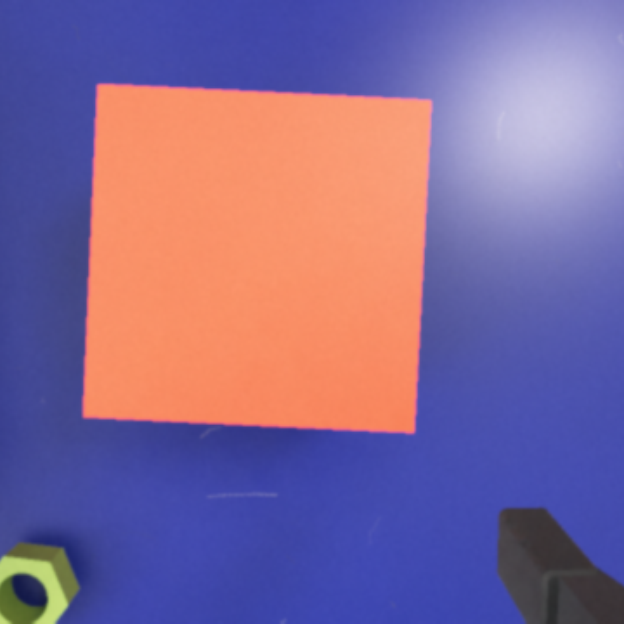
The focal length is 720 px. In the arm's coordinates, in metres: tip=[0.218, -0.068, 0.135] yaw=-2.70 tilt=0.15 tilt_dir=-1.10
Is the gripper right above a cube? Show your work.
Cube: at (257, 259)
Spot straight below the gripper: (244, 441)
Offset right in the image: about 0.006 m
Offset up in the image: about 0.043 m
Image right, in the arm's axes = (cos(yaw), sin(yaw)) = (cos(-2.70), sin(-2.70)) = (-0.904, -0.427)
Image up, in the arm's axes = (-sin(yaw), cos(yaw)) = (0.427, -0.904)
Move = offset right * image right + offset up * image up = 0.006 * (-0.904, -0.427) + 0.043 * (0.427, -0.904) = (0.013, -0.041) m
Goal = tip + move = (0.218, -0.068) + (0.013, -0.041) = (0.231, -0.109) m
Distance to move = sqrt(0.013^2 + (-0.041)^2) = 0.043 m
Lined up (within 0.02 m)? 0.043 >= 0.02, so no
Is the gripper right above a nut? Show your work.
Nut: at (33, 562)
Spot straight below the gripper: (244, 441)
Offset right in the image: about -0.050 m
Offset up in the image: about -0.026 m
Image right, in the arm's axes = (cos(yaw), sin(yaw)) = (cos(-2.70), sin(-2.70)) = (-0.904, -0.427)
Image up, in the arm's axes = (-sin(yaw), cos(yaw)) = (0.427, -0.904)
Move = offset right * image right + offset up * image up = -0.050 * (-0.904, -0.427) + (-0.026) * (0.427, -0.904) = (0.034, 0.045) m
Goal = tip + move = (0.218, -0.068) + (0.034, 0.045) = (0.252, -0.023) m
Distance to move = sqrt(0.034^2 + 0.045^2) = 0.056 m
Lined up (within 0.02 m)? 0.056 >= 0.02, so no
